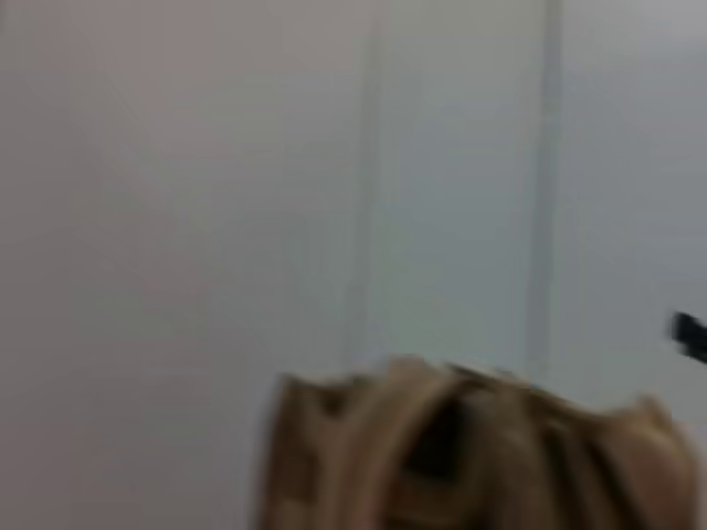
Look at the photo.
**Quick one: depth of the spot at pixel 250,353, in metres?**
0.564m.

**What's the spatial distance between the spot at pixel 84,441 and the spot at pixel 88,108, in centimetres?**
23.8cm.

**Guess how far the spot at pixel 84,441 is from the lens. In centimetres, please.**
47.8cm.

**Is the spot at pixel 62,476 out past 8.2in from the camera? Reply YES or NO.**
YES.

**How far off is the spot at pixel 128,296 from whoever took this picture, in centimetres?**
50.1cm.

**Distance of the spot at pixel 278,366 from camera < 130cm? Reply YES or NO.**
YES.

